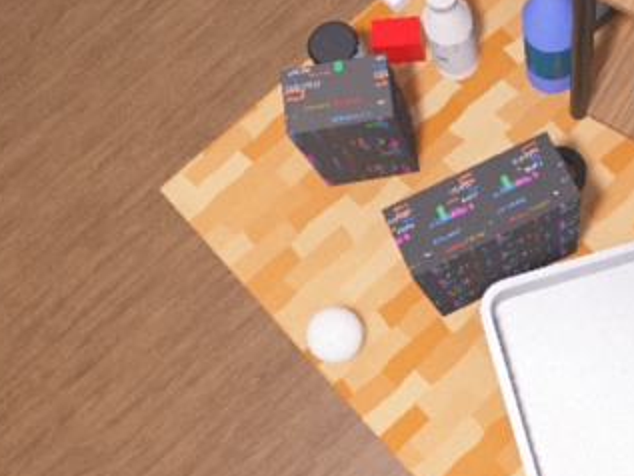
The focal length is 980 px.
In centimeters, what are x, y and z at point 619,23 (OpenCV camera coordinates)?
(33.7, -24.2, 105.7)

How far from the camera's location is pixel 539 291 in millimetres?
1009

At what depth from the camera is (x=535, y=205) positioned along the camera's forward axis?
0.81 meters

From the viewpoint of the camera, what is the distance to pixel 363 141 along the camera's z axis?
96.0 cm

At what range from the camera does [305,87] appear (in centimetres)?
93.1

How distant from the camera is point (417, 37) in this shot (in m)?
1.05

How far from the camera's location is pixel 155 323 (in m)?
2.03

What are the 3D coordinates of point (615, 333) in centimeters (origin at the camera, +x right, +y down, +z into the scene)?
(30.4, 9.9, 98.1)

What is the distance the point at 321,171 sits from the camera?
1.04m

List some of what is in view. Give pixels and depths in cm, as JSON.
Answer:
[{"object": "bottle", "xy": [549, 27], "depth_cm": 90.9}]

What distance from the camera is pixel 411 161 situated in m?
1.03
